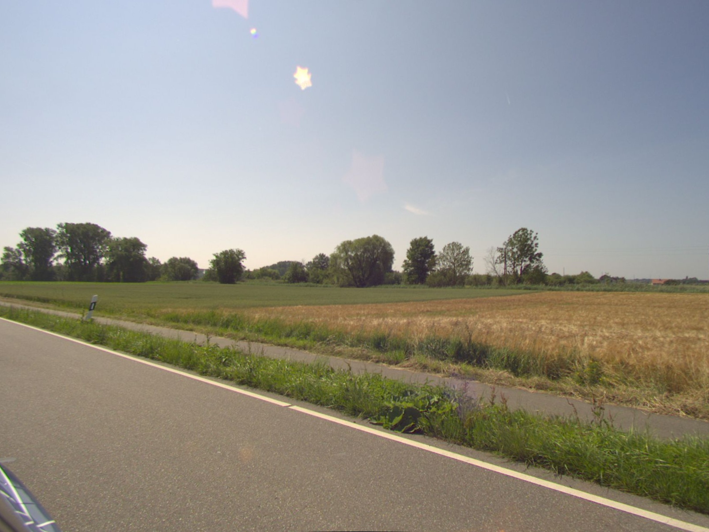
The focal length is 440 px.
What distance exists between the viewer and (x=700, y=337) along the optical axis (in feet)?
33.8

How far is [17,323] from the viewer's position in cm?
1536

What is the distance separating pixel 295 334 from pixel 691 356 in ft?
30.9

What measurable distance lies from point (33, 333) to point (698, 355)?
51.0 feet

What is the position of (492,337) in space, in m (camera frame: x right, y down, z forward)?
(3.15, 1.56, 9.99)

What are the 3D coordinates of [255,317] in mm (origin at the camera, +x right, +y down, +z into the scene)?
(-3697, 1888, 16671)

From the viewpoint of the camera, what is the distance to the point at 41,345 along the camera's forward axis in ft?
33.9

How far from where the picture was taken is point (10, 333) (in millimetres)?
12432

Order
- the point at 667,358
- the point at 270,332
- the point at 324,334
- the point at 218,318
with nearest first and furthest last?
the point at 667,358 < the point at 324,334 < the point at 270,332 < the point at 218,318

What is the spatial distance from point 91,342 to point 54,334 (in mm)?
2263

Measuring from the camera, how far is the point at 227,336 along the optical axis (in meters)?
13.8

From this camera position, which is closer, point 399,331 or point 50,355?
point 50,355

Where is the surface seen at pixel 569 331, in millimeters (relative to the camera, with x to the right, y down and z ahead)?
(5823, 1717, 11891)

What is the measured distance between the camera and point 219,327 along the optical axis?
1592cm

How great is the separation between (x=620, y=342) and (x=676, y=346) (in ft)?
3.46

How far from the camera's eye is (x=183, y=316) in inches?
725

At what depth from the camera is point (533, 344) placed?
937cm

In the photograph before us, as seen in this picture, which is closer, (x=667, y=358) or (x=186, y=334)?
(x=667, y=358)

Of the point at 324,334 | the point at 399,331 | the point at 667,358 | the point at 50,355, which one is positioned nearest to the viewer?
the point at 667,358

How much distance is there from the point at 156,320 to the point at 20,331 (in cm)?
602

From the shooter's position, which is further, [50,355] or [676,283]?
[676,283]

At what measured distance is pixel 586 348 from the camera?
8405 mm

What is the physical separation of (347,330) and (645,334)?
25.2ft
